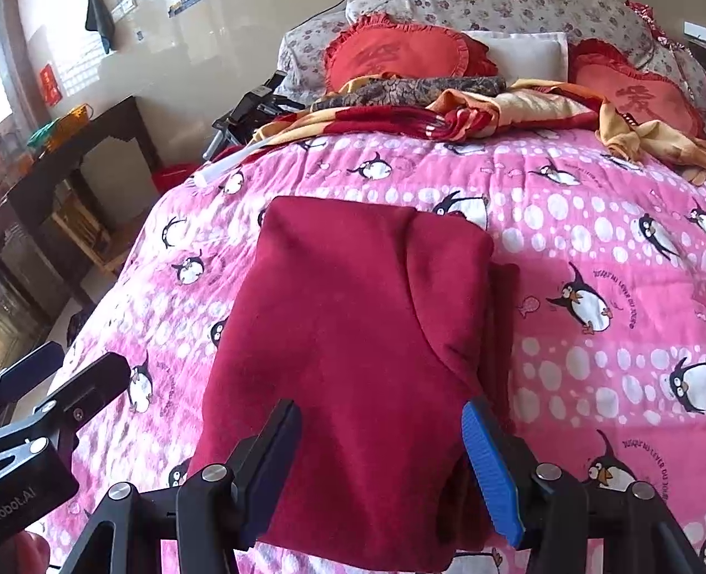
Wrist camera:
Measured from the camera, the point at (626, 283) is 20.9 cm away.
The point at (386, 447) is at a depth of 14.2 cm.
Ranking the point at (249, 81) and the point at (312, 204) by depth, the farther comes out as the point at (249, 81).
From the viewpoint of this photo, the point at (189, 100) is 128.9 cm away.
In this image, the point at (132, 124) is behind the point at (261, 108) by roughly 57.5 cm.
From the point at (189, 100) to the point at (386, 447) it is 168.4 cm.
